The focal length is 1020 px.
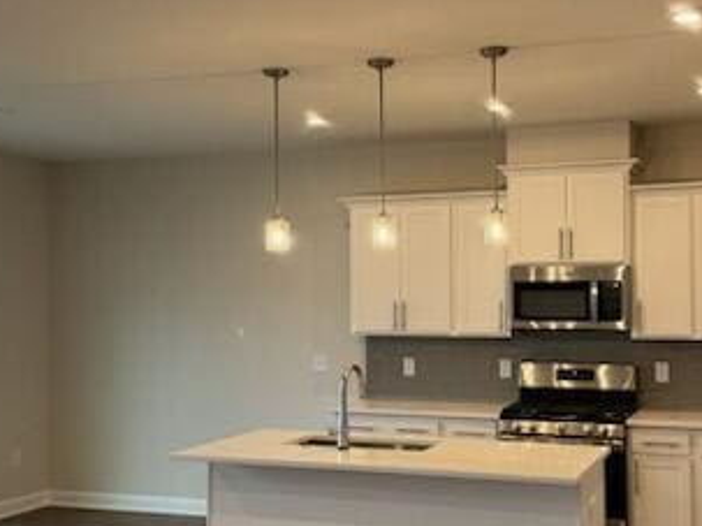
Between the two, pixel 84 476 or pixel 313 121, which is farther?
pixel 84 476

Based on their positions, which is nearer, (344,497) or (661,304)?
(344,497)

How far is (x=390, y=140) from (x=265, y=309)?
1.57 m

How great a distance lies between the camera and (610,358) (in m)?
6.60

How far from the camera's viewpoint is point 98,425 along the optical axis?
810cm

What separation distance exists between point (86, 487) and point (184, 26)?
4.98 metres

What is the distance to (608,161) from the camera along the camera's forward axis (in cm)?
620

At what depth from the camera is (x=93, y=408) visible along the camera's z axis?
812 cm

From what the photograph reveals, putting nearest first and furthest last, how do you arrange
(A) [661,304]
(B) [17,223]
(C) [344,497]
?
1. (C) [344,497]
2. (A) [661,304]
3. (B) [17,223]

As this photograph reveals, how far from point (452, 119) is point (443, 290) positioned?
1.13 m

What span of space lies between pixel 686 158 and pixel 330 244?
2537mm

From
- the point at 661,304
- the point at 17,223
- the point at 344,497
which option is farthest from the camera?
the point at 17,223

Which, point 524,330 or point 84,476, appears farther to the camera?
point 84,476

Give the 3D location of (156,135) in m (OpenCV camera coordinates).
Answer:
(-1.31, -0.85, 6.92)

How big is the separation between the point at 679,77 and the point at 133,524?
4.85 meters

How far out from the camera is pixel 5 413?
25.5 feet

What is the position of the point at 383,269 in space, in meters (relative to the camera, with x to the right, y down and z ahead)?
(0.22, 0.05, 6.87)

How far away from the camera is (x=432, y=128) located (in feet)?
22.0

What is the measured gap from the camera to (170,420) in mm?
7876

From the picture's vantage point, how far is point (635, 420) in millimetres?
6049

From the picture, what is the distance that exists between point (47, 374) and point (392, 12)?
17.5 feet

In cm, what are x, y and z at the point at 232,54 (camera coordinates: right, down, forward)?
(-53, -94, 467)

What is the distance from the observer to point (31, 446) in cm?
805
